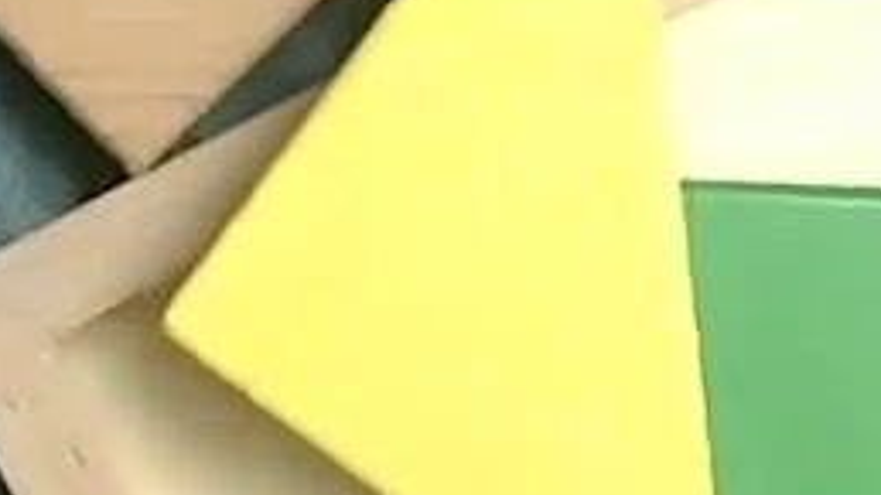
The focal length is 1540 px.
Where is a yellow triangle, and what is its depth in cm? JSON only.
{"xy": [449, 295], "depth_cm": 13.9}
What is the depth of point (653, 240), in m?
0.140
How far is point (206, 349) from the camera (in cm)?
13.8
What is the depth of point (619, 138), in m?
0.139
